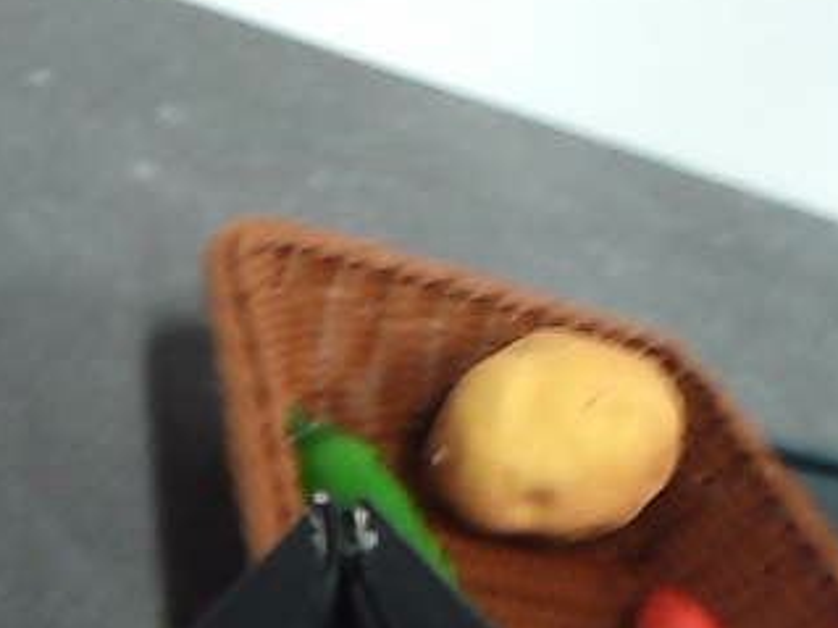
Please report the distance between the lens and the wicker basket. 400 millimetres
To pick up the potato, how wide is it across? 75 millimetres
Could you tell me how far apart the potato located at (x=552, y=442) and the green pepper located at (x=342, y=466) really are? 67 millimetres
